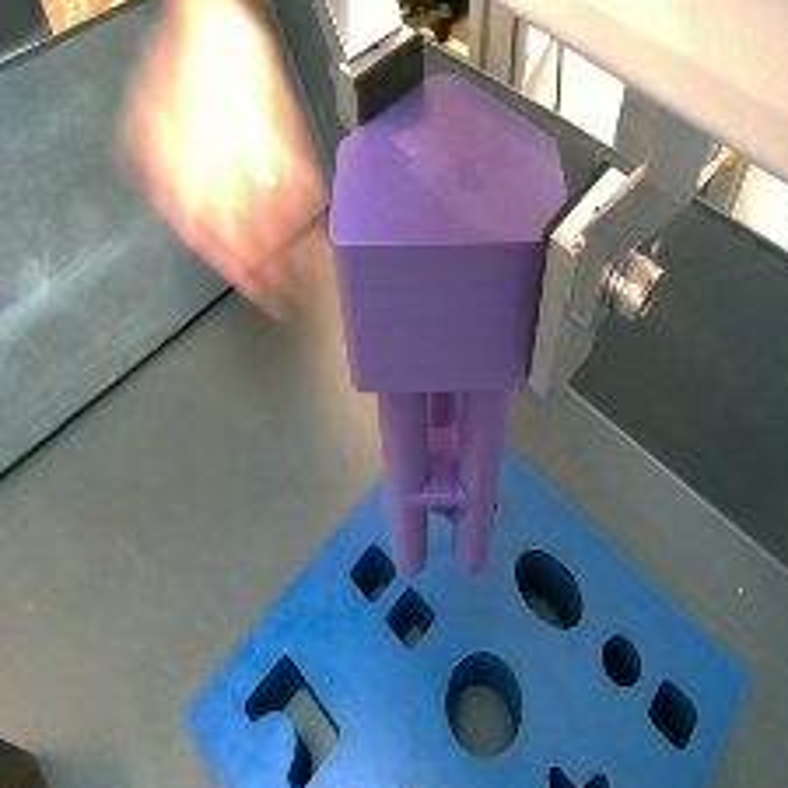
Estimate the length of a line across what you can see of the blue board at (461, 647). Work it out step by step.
Physical size ~ 27.6 cm
Edges: (243, 647), (716, 647)
Size in the image = 716 - 243 = 473 px
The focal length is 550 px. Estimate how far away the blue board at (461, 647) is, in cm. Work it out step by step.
Distance from the camera = focal length * physical size / size in the image = 550 * 27.6 / 473 = 32.1 cm
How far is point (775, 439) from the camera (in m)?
0.361
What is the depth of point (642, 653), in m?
0.316
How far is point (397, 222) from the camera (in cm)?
11.6
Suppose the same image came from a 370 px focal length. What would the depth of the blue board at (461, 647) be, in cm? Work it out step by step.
Distance from the camera = focal length * physical size / size in the image = 370 * 27.6 / 473 = 21.6 cm
